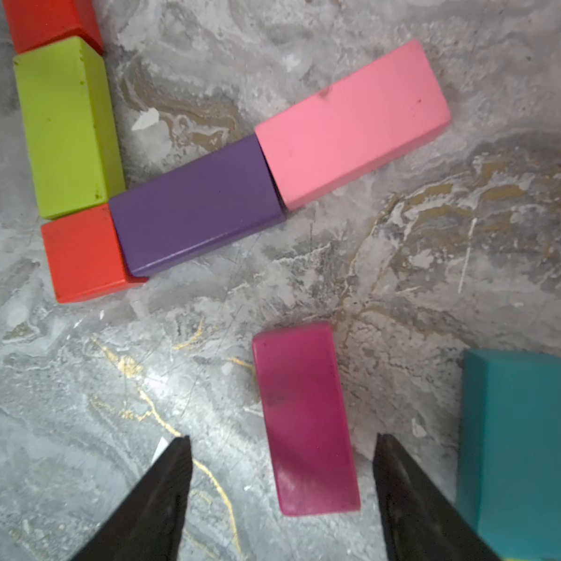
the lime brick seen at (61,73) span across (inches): 1.3
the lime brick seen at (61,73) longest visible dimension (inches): 2.3
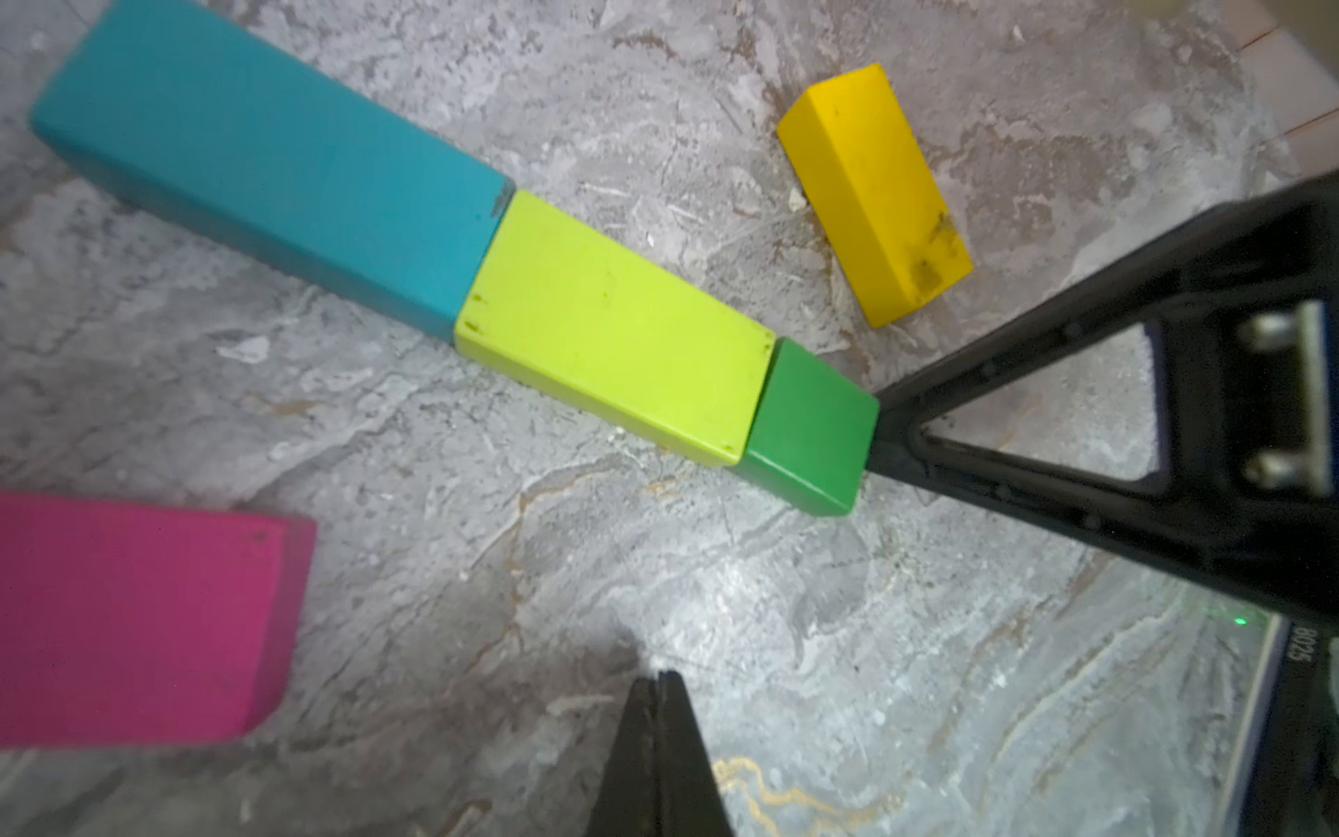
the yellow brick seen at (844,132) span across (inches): 1.2
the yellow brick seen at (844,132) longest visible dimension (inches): 2.3
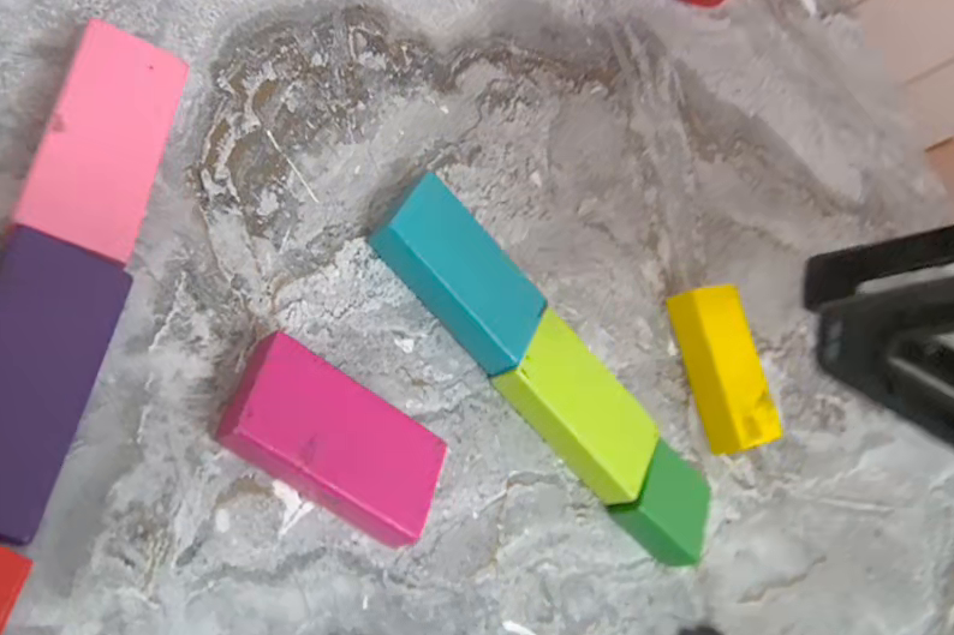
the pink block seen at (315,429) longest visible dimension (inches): 2.4
